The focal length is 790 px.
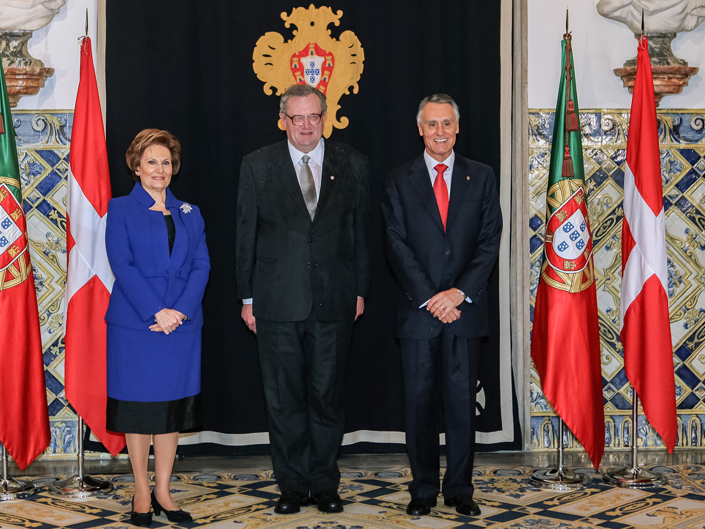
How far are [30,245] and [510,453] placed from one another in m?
2.92

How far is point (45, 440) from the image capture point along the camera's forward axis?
3.85 meters

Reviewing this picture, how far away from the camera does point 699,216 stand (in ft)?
15.0

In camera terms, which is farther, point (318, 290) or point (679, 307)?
point (679, 307)

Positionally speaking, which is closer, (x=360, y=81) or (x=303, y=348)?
(x=303, y=348)

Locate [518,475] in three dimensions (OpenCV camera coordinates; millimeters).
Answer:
(850, 1081, 4058)

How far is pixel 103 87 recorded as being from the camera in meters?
4.25

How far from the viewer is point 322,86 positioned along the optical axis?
4326mm

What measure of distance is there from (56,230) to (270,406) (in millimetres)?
1731

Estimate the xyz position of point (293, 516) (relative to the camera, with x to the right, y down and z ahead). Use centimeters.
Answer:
(-25, 107, 336)

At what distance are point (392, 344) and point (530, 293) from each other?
84cm

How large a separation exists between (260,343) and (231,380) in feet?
3.19

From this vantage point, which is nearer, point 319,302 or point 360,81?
point 319,302

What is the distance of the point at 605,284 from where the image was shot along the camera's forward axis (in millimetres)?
4566

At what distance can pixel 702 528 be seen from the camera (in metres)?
3.21

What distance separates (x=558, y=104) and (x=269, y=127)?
153 centimetres

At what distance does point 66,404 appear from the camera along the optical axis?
14.3 feet

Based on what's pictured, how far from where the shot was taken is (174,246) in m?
3.28

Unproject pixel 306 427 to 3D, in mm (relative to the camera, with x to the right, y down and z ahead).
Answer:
(-202, 721, 3480)

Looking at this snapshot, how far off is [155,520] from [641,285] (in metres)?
2.58

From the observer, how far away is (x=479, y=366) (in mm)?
4443
